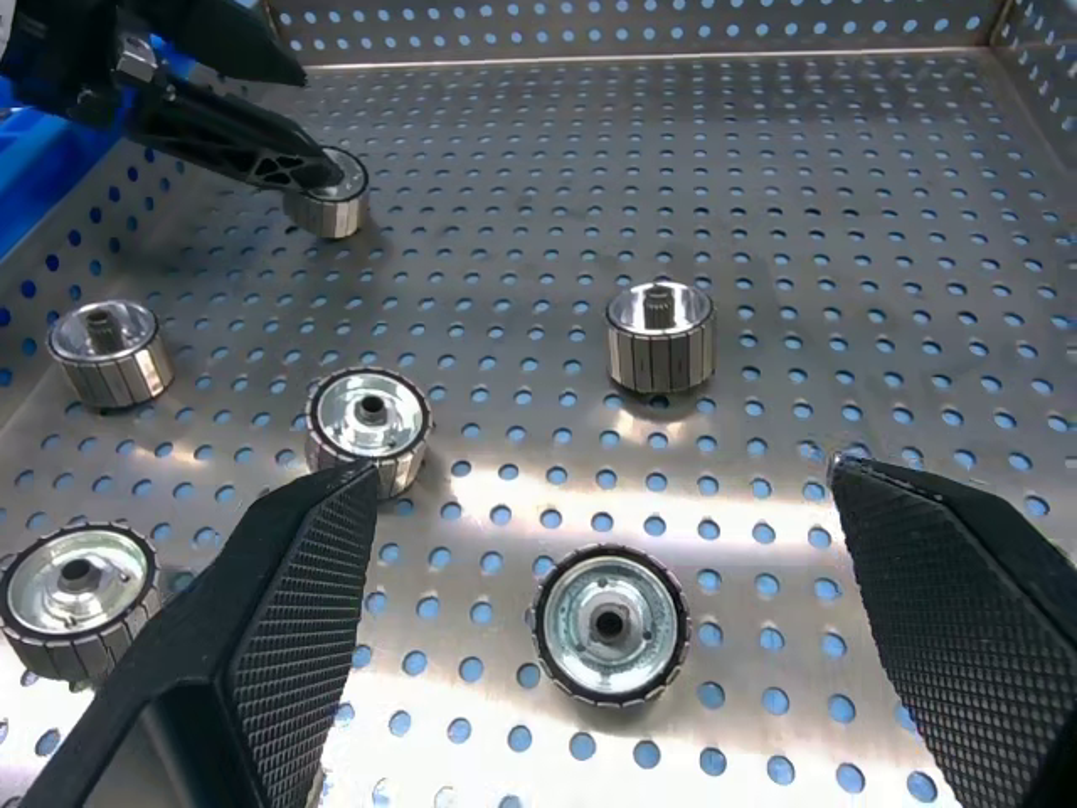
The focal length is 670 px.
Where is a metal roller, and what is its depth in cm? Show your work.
Pixel: (660, 320)
Endpoints: (658, 281), (665, 391)
Apparent size = √((665 - 658)² + (391 - 281)²) = 110 px
True size ≈ 3.8 cm
Depth = focal length · true size / apparent size = 670 · 3.8 / 110 = 23.1 cm
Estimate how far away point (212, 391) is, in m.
0.26
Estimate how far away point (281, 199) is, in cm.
34.4
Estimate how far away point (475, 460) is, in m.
0.23
